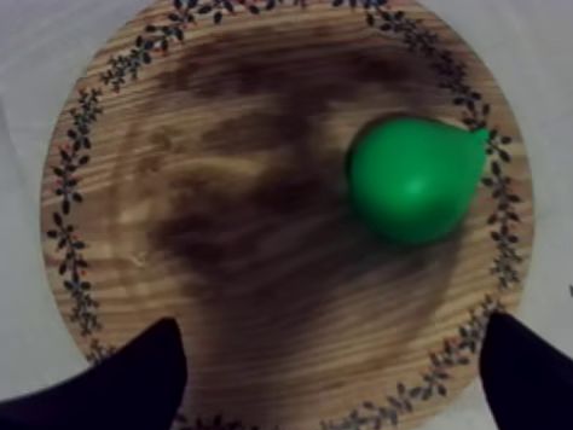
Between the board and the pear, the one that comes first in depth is the pear.
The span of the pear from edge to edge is 66 mm.
